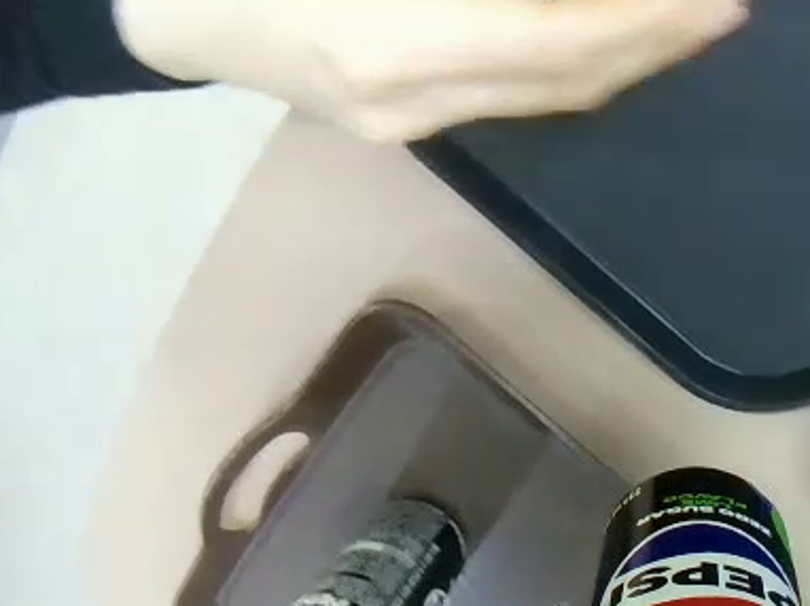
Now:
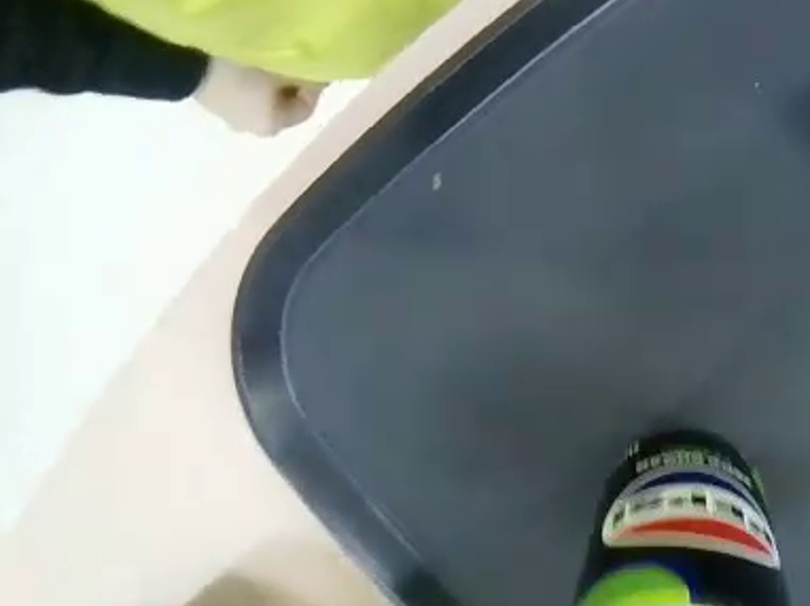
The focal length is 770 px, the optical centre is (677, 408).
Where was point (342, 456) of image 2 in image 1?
[469, 145]
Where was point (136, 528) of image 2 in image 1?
[285, 279]
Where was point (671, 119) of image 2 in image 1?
out of view
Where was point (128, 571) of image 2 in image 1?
[276, 326]
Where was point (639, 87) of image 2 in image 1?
out of view
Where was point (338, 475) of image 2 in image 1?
[467, 161]
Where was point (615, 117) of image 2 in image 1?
out of view
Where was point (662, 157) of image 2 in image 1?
out of view
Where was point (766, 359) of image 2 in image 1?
out of view
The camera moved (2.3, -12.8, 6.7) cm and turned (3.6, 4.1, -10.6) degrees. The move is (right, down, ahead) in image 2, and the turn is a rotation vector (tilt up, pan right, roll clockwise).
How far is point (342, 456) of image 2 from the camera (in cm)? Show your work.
In image 1: (469, 145)
Lens distortion: too large to triangulate
Depth ~ 24.6 cm
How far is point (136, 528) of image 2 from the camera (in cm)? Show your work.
In image 1: (285, 279)
Lens distortion: too large to triangulate
Depth ~ 26.1 cm
